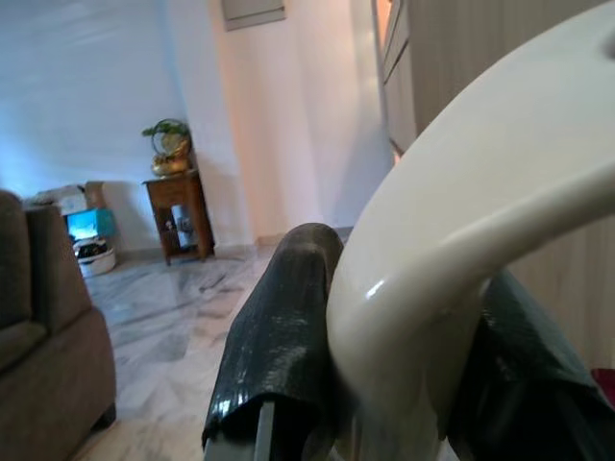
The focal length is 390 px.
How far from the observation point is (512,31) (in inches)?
32.83

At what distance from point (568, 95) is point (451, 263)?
0.094 ft

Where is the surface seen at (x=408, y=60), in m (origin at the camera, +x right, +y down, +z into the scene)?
(0.242, -0.401, 0.935)

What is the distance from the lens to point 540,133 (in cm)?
5.5

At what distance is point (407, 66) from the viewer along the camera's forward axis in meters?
0.970

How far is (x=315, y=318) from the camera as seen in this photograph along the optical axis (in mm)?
63

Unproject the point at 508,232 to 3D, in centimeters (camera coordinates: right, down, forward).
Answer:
(2.9, 0.1, 5.6)

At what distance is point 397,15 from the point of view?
104.4 centimetres

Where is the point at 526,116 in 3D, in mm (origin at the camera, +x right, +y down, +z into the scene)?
(32, -16, 57)

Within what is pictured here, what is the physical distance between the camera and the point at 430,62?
88.2 cm

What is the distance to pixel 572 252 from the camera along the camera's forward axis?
3.066ft

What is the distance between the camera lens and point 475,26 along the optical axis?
841 millimetres

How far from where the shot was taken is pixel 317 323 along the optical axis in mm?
62
